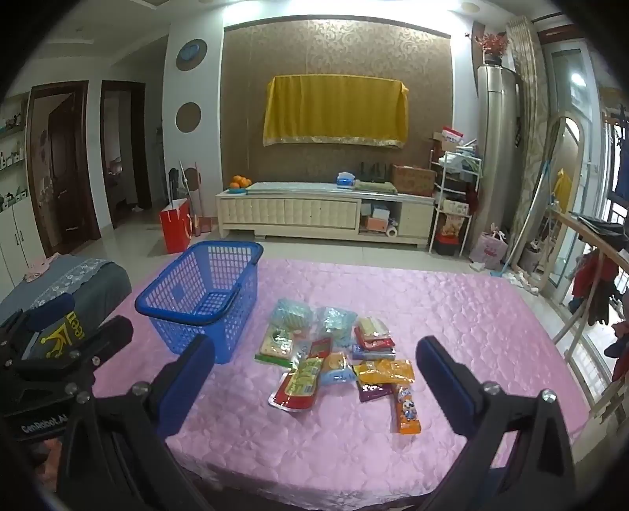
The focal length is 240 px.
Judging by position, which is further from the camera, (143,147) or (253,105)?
(143,147)

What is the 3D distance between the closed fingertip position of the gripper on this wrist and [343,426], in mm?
256

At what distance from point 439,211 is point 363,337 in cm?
157.5

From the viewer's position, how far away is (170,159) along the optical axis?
1897 mm

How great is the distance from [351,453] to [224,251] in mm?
474

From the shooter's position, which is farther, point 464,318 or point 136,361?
point 464,318

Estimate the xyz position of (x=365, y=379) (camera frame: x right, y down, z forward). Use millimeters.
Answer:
(81, 181, 352)

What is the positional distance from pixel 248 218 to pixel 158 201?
89.59 inches

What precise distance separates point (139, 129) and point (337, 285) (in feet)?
12.37

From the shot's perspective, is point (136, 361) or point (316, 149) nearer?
point (136, 361)

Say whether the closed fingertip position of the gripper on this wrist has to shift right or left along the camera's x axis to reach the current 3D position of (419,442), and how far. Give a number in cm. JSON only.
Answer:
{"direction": "right", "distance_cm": 15.0}

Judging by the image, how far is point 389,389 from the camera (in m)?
0.34

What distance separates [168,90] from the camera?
5.096 ft

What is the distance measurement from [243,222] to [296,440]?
1.79m

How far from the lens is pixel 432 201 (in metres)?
1.64

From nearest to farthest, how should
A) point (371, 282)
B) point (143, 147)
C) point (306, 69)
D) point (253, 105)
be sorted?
point (371, 282) → point (306, 69) → point (253, 105) → point (143, 147)

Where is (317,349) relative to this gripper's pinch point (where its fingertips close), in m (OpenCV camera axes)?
(0.002, 0.104, 0.266)

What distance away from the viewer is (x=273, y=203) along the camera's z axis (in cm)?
176.1

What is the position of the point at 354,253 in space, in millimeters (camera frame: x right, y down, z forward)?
(285, -100, 1726)

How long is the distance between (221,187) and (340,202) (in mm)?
1145

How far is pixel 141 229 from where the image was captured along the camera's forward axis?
2210mm

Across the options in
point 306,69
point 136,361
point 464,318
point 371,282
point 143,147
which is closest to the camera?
point 136,361

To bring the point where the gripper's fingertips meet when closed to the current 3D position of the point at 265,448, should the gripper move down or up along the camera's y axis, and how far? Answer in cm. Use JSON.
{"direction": "down", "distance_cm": 21.1}

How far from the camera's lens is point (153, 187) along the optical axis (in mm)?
2877

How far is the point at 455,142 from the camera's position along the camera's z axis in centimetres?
149.9

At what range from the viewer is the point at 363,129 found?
5.473ft

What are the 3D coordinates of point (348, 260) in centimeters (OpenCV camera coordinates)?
(23.1, -4.3, 163.5)
